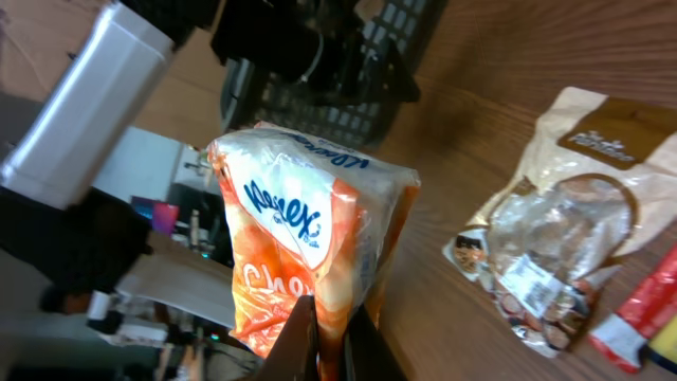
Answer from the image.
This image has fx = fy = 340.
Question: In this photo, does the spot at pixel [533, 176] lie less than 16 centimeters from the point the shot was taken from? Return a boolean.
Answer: False

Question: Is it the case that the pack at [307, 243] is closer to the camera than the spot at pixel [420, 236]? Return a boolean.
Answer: True

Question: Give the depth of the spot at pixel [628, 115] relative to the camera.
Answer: 29.8 centimeters

